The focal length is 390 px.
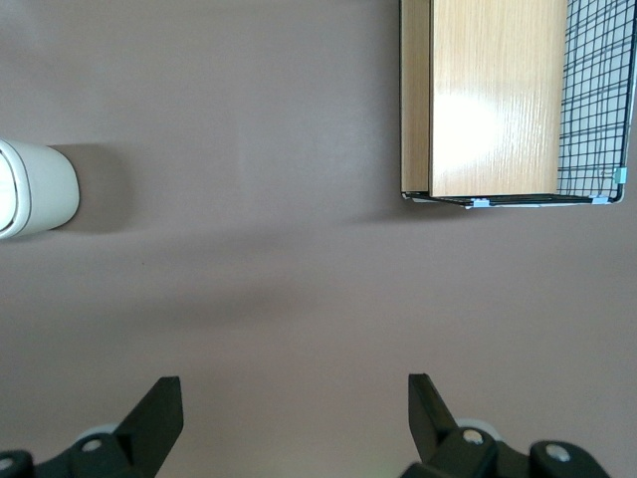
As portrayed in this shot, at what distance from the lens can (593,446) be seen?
0.704 meters

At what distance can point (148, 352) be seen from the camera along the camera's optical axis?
63.6 cm

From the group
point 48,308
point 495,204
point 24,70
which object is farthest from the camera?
point 48,308

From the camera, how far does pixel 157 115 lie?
58.2cm

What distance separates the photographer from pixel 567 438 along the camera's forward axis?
699mm

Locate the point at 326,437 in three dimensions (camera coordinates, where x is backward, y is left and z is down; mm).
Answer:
(-675, -7, 351)

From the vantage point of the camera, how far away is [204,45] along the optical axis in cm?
57.1

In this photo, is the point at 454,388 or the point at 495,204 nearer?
the point at 495,204

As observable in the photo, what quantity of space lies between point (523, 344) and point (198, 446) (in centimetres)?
59.5

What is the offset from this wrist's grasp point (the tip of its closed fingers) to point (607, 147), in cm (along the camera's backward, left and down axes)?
(-23.8, -30.4, -14.8)

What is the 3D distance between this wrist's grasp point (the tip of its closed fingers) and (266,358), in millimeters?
523

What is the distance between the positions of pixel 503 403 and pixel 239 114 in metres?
0.671

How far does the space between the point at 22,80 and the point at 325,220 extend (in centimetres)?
50.0

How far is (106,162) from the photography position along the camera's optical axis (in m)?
0.589

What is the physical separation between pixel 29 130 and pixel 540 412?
0.974m

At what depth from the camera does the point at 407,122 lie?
58.2 centimetres

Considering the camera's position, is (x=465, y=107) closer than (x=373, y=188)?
Yes

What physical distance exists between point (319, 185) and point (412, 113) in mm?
177

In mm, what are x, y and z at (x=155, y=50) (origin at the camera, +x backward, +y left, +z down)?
(-568, 250, -283)

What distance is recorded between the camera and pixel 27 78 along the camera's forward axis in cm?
56.5

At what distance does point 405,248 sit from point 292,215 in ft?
0.634

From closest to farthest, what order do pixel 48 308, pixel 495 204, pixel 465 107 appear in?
pixel 495 204, pixel 465 107, pixel 48 308

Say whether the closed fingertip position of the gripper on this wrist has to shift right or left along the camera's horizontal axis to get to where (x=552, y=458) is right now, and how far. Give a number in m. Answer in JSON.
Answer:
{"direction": "right", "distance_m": 0.062}

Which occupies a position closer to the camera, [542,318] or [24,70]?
[24,70]

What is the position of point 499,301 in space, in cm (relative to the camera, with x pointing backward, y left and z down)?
(-65.3, -30.1, 10.5)

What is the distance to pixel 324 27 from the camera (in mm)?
575

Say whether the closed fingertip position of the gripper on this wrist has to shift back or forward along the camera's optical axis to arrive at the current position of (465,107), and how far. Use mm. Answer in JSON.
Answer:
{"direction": "forward", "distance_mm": 291}
